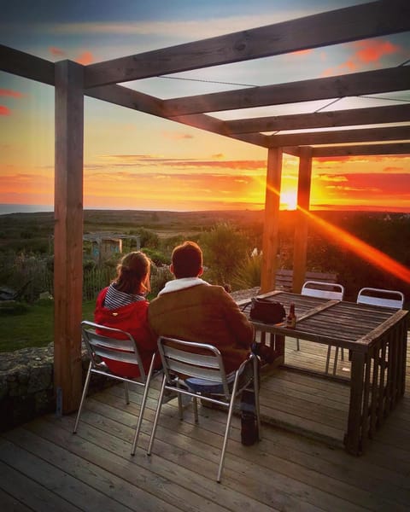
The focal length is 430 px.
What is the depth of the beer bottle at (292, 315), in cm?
315.2
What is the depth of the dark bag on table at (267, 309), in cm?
324.5
